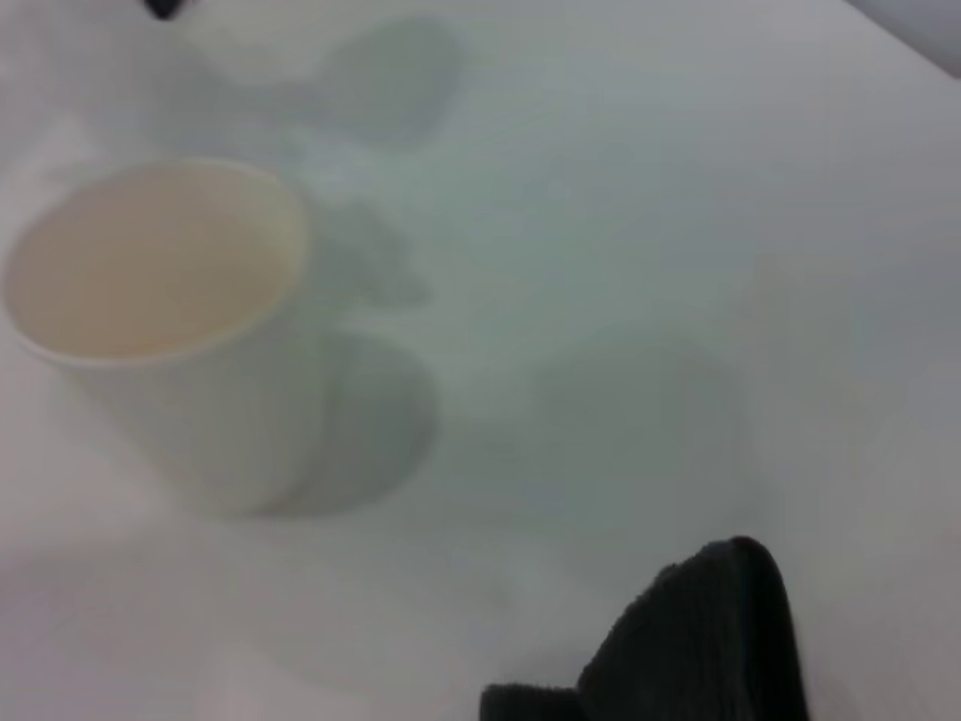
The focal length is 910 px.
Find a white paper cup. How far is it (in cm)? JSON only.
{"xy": [155, 286], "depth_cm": 24.9}
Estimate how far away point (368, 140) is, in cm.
38.1
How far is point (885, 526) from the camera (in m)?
0.254
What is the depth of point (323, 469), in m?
0.277
